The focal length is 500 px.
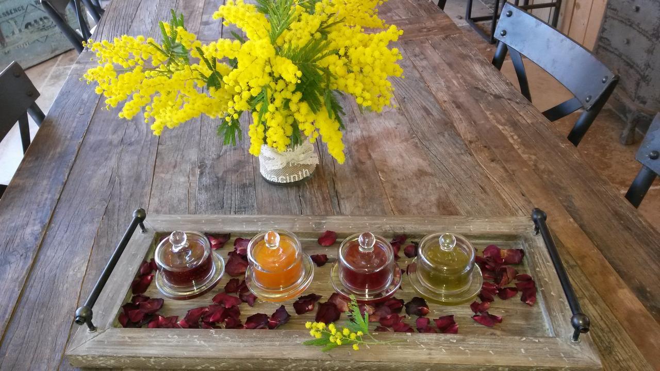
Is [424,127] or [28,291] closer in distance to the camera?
[28,291]

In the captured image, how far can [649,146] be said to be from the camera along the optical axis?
118cm

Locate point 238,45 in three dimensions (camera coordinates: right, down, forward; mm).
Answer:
(-166, -255, 914)

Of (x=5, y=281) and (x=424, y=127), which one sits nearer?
(x=5, y=281)

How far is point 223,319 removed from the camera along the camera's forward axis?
2.93 feet

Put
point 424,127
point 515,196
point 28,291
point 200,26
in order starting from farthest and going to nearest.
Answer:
point 200,26
point 424,127
point 515,196
point 28,291

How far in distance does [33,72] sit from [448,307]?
3.64 meters

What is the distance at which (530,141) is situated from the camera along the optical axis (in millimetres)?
1365

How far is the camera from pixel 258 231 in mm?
1057

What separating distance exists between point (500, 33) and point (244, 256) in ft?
4.06

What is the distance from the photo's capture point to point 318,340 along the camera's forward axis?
0.82 m

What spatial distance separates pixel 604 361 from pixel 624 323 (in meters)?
0.11

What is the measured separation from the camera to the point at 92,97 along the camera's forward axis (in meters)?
1.59

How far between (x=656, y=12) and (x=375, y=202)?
210cm

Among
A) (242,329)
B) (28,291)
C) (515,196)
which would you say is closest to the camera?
(242,329)

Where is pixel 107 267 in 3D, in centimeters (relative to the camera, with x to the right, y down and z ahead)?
(-41, 15, 94)

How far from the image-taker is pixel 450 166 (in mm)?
1306

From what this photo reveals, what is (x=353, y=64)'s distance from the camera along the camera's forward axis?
37.4 inches

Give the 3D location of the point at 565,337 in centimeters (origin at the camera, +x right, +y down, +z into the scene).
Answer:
(39, 25, 83)

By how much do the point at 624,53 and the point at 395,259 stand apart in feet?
7.84

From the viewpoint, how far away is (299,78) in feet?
3.13

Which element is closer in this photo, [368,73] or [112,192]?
[368,73]

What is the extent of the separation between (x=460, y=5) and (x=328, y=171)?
350cm
